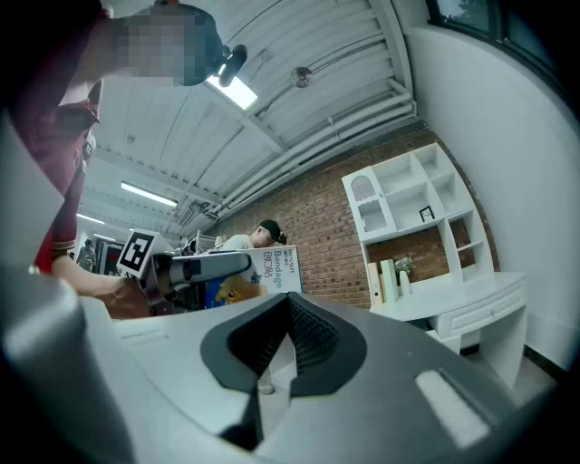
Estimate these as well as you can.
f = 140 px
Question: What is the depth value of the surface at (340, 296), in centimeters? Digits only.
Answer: 134.3

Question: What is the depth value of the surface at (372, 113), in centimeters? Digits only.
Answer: 118.1

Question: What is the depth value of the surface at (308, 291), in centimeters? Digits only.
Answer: 157.9

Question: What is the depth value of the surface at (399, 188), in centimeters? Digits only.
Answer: 115.1

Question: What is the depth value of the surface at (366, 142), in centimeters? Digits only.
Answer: 151.0

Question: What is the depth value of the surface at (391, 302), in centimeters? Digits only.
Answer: 80.2

